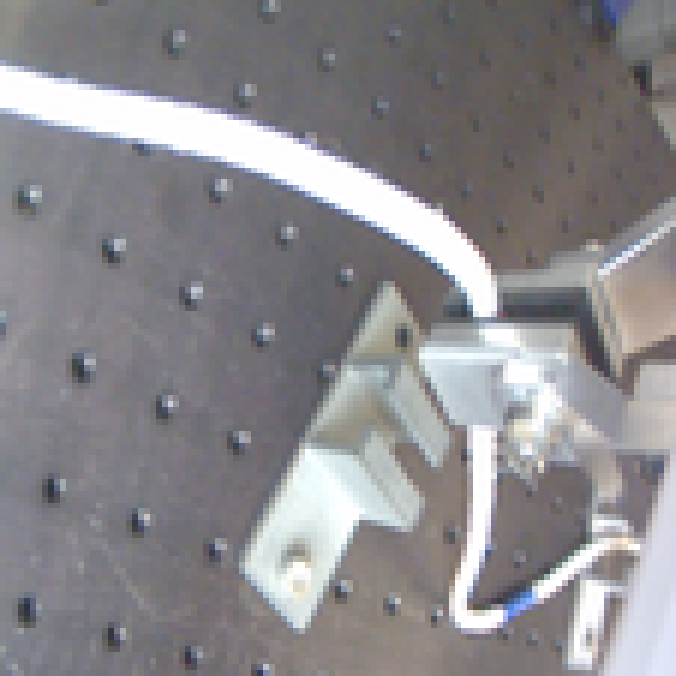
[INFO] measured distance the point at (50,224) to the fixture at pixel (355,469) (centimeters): 10.2
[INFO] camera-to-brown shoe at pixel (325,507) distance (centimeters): Not visible
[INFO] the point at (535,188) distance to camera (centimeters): 29.0
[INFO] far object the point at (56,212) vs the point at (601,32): point at (601,32)
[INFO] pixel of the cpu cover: Cpu cover not visible
